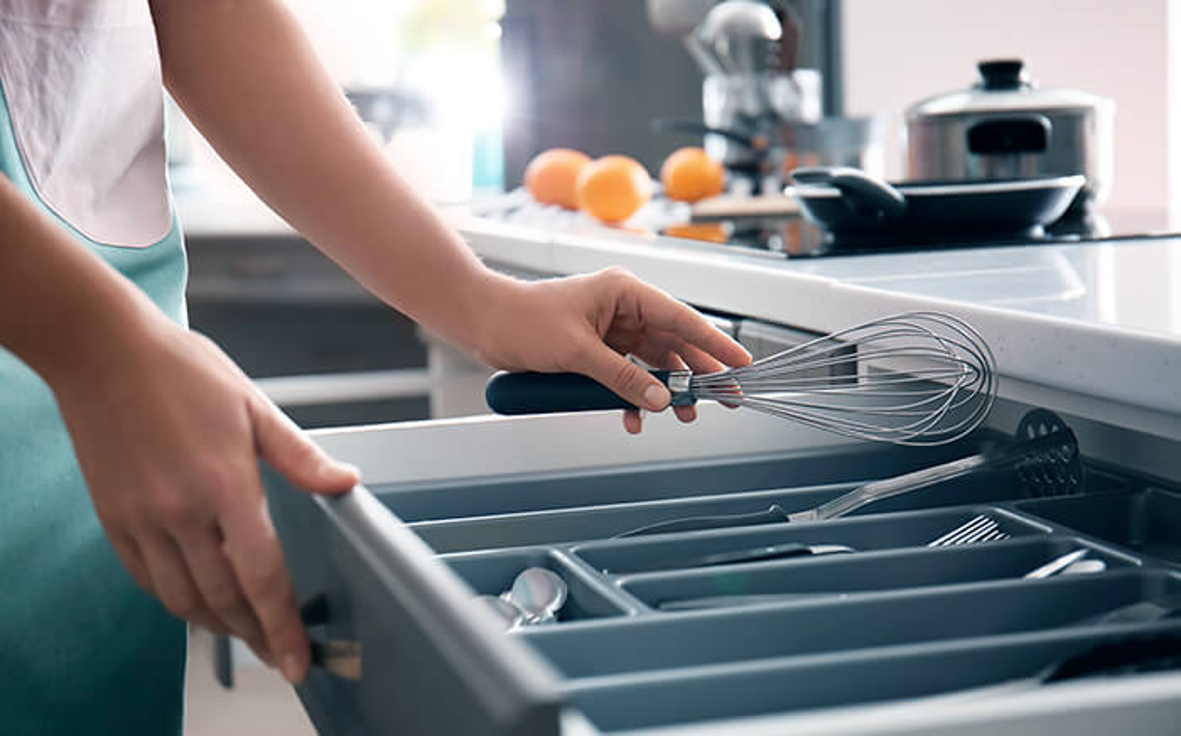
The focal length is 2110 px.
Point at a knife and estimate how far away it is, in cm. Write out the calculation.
Location: (738, 556)
Opposite edges: (606, 569), (852, 549)
Size in pixels = √((852 - 606)² + (569 - 549)²) = 247 px
Actual size ≈ 14.0 cm
Depth = focal length × actual size / size in pixels = 2110 × 14.0 / 247 = 119.6 cm
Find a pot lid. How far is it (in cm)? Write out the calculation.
Location: (1004, 95)
Opposite edges: (906, 110), (1109, 100)
Size in pixels = √((1109 - 906)² + (110 - 100)²) = 203 px
Actual size ≈ 19.6 cm
Depth = focal length × actual size / size in pixels = 2110 × 19.6 / 203 = 203.7 cm
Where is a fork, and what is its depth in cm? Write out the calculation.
Location: (972, 532)
Opposite edges: (928, 542), (999, 527)
Size in pixels = √((999 - 928)² + (542 - 527)²) = 73 px
Actual size ≈ 4.3 cm
Depth = focal length × actual size / size in pixels = 2110 × 4.3 / 73 = 124.3 cm
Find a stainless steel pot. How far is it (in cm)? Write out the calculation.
Location: (1013, 132)
Opposite edges: (906, 125), (1112, 139)
Size in pixels = √((1112 - 906)² + (139 - 125)²) = 206 px
Actual size ≈ 19.9 cm
Depth = focal length × actual size / size in pixels = 2110 × 19.9 / 206 = 203.8 cm
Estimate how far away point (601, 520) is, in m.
1.294
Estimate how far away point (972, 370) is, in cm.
132.1
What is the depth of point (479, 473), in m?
1.360
